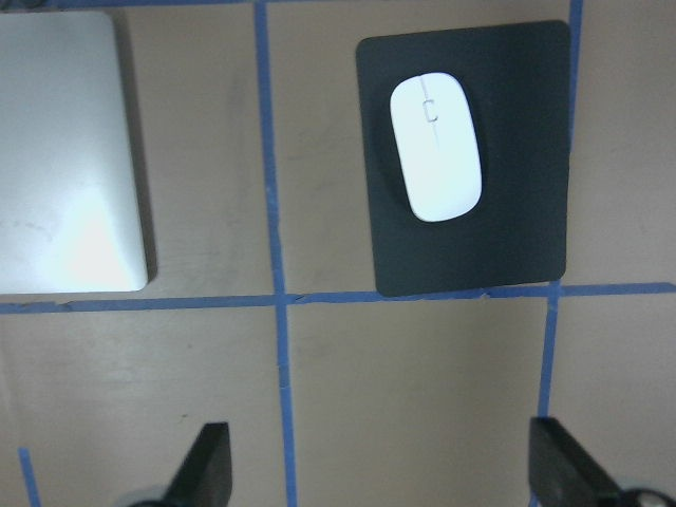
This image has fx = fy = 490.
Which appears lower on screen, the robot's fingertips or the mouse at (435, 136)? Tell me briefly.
In the picture, the robot's fingertips appear lower than the mouse at (435, 136).
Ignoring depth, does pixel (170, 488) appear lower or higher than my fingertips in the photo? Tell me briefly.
Pixel (170, 488) is lower in the photo.
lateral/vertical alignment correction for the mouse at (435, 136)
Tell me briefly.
0.058 meters to the right and 0.126 meters up should do it.
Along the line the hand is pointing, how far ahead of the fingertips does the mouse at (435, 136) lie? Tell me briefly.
Close to 0.215 meters.
